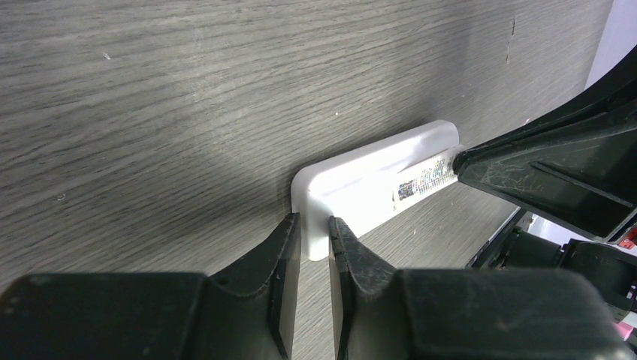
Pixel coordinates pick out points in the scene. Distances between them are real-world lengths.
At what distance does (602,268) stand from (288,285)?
45.6 centimetres

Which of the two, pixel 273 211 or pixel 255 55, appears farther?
pixel 273 211

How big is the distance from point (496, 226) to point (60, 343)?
0.486 meters

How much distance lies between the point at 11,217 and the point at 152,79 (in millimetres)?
53

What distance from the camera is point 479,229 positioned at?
388mm

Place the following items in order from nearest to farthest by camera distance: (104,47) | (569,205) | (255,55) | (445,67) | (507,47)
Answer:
(104,47)
(255,55)
(569,205)
(445,67)
(507,47)

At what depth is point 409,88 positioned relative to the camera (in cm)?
19.4

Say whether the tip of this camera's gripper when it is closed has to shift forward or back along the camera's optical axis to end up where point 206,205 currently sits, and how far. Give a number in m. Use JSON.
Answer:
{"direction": "back", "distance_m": 0.023}

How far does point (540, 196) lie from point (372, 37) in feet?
0.413

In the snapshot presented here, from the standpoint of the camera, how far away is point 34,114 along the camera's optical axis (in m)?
0.083

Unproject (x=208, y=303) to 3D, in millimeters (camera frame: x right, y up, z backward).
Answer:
(-13, -14, -37)

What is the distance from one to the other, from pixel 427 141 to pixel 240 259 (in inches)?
5.61

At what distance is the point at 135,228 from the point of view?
0.110 metres

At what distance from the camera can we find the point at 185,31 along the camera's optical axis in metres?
0.101

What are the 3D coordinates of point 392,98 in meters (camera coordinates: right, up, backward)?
(0.042, 0.047, -0.186)

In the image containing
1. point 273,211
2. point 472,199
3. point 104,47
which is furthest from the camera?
point 472,199

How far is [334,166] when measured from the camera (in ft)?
0.502

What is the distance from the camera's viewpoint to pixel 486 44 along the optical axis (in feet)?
0.805

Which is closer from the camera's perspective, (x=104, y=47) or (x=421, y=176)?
(x=104, y=47)

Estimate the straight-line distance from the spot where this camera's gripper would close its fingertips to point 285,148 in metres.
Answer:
0.035

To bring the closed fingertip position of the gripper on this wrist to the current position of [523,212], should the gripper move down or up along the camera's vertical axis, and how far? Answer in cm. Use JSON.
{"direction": "down", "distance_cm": 3.1}

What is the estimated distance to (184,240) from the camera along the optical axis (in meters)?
0.124

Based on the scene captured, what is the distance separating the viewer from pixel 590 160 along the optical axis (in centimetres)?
16.3

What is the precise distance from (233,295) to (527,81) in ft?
1.294

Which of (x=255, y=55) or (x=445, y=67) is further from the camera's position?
(x=445, y=67)

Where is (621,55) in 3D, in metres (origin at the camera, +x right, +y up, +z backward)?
(0.486, 0.201, -0.516)

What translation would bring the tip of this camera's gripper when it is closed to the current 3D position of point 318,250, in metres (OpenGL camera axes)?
(0.003, -0.016, -0.008)
